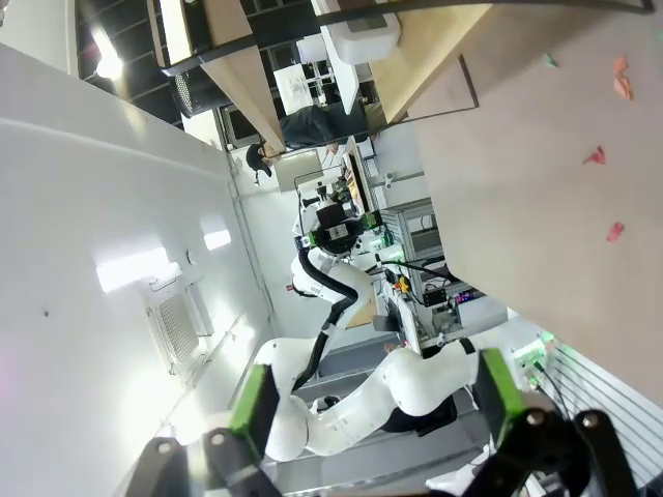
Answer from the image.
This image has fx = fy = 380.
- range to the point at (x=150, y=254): 2.9 meters
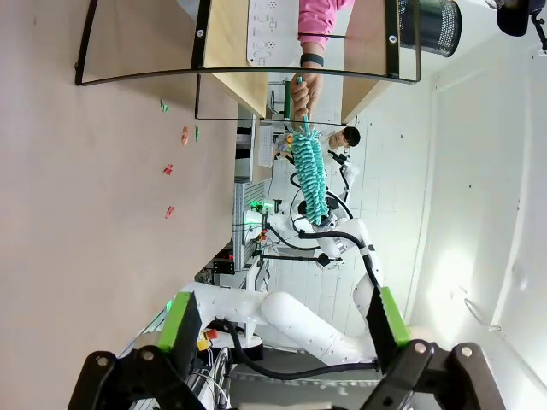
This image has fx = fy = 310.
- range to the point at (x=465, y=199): 2.6 meters
